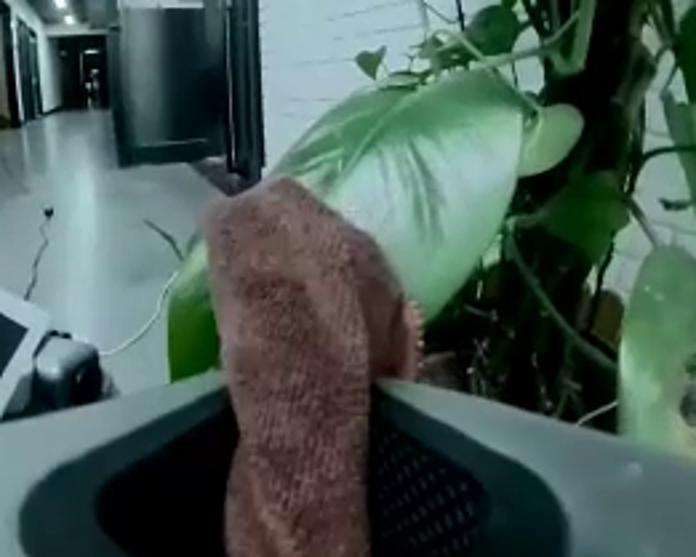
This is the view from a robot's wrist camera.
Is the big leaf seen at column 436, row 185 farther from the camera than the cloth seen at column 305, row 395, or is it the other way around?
big leaf
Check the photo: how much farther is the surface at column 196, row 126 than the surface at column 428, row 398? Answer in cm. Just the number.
265.0
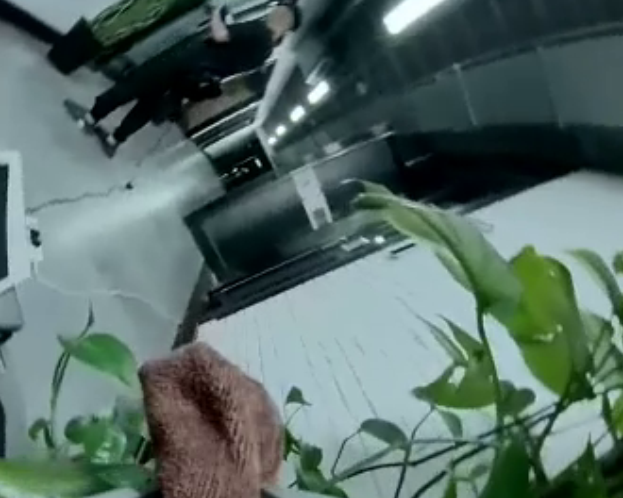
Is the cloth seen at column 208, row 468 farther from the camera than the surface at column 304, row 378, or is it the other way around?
surface at column 304, row 378
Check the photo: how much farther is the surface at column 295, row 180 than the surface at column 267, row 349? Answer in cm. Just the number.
191.8
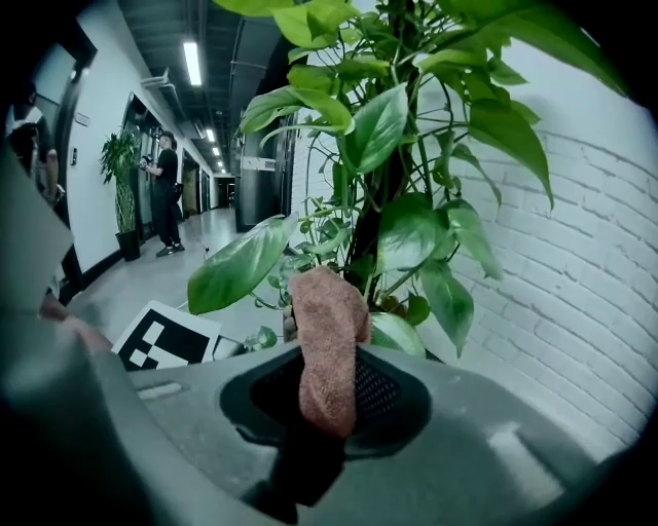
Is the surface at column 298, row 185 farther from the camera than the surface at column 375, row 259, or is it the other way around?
surface at column 298, row 185
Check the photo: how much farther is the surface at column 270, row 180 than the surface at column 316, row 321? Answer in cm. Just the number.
254.0
